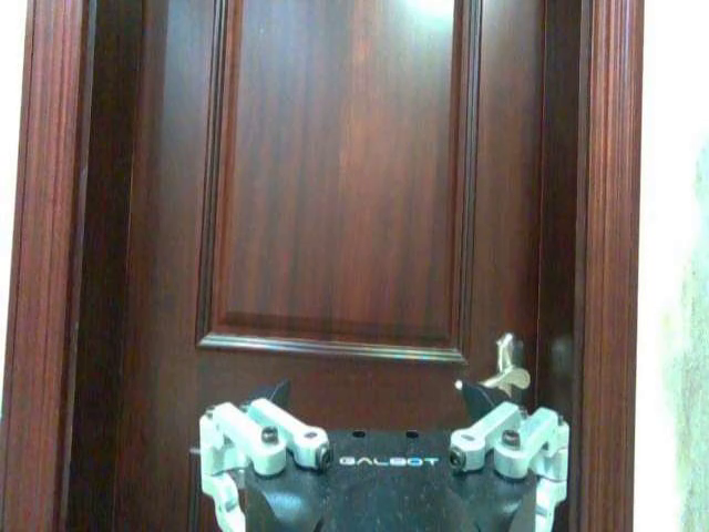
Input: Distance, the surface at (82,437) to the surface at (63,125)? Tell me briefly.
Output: Just about 13.4 inches.
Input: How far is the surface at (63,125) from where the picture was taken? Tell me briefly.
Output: Somewhere near 20.3 inches.
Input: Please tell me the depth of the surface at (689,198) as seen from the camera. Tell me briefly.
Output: About 21.7 inches from the camera.
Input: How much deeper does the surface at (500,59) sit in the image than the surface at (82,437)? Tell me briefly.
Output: The surface at (500,59) is farther by 5.1 inches.
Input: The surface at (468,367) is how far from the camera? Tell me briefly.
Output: It's about 24.6 inches away.
